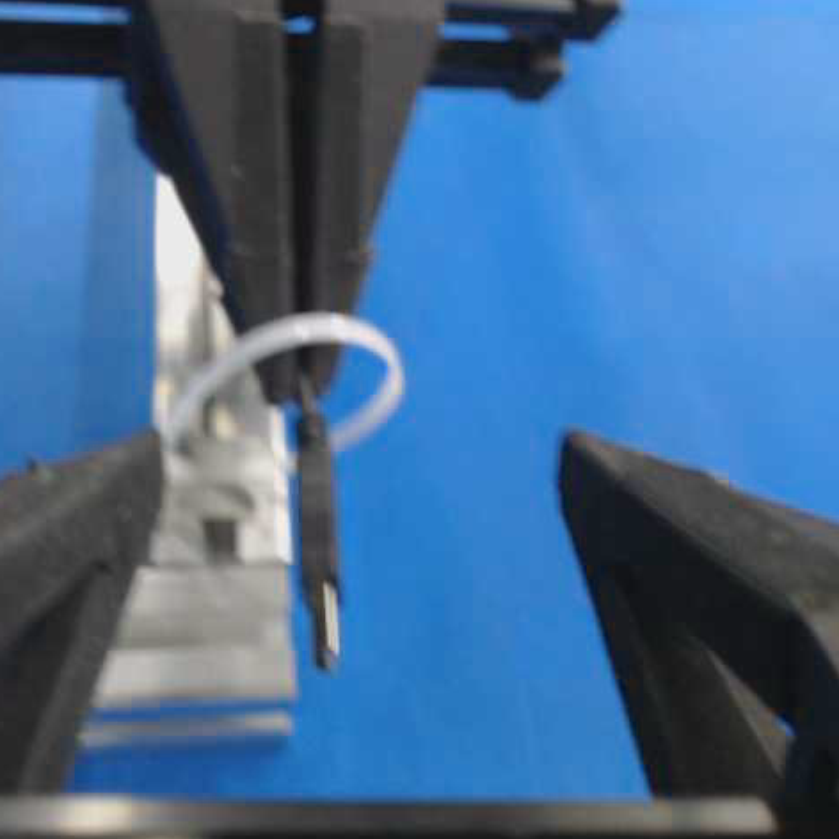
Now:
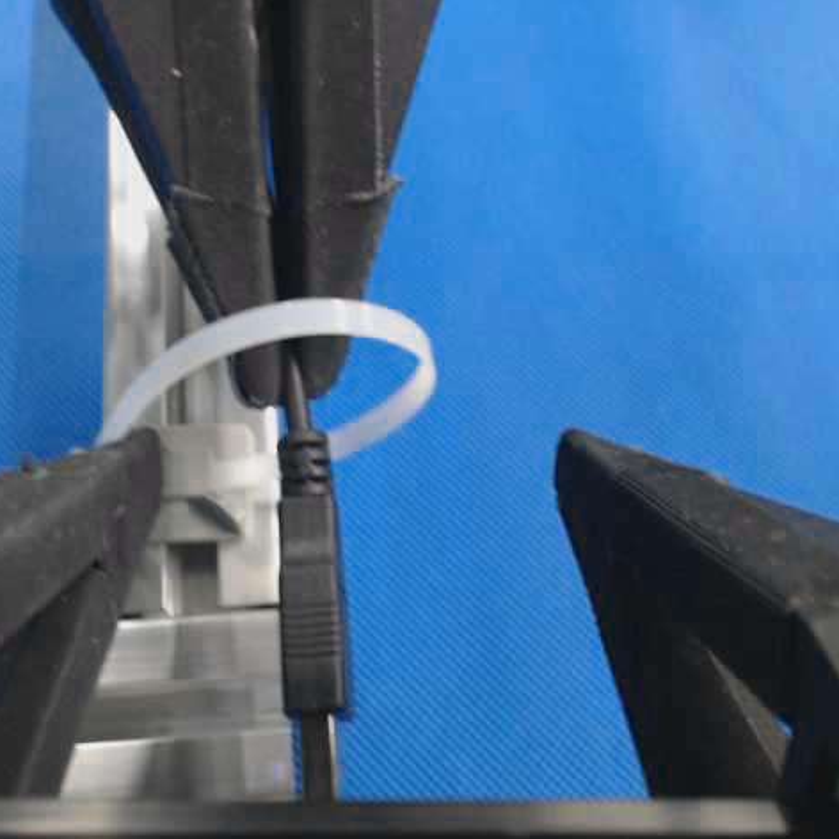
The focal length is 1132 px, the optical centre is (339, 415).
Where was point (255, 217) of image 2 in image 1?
[281, 268]
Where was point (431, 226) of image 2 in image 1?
[400, 323]
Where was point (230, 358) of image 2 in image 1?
[255, 365]
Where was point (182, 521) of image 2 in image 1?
[207, 502]
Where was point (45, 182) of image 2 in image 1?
[99, 279]
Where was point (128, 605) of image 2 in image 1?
[166, 561]
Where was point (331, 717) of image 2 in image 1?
[324, 594]
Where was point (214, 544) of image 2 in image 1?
[231, 522]
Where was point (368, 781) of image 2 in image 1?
[343, 723]
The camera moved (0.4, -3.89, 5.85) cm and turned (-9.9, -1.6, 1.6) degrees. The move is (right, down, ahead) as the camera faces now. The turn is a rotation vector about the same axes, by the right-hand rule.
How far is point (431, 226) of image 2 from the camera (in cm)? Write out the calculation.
Match in image 1: (400, 323)
Lens distortion: small
Without the rotation = (400, 323) rotated by (9.9, 1.6, -1.6) degrees = (429, 119)
Shift in y = 119 - 226 = -107 px
Pixels from centre = 119 - 415 = -296 px
Depth = (focal length × move down - pixels from centre × move ahead) / shift = (1132 × (-3.89) - (-296) × 5.85) / (-107) = (-4403.48 - (-1731.6)) / (-107) = -2671.88 / (-107) = 25.0 cm
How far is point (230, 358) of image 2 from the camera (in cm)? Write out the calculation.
Match in image 1: (255, 365)
Lens distortion: small
Without the rotation = (255, 365) rotated by (9.9, 1.6, -1.6) degrees = (281, 168)
Shift in y = 168 - 358 = -190 px
Pixels from centre = 168 - 415 = -247 px
Depth = (focal length × move down - pixels from centre × move ahead) / shift = (1132 × (-3.89) - (-247) × 5.85) / (-190) = (-4403.48 - (-1444.95)) / (-190) = -2958.53 / (-190) = 15.6 cm
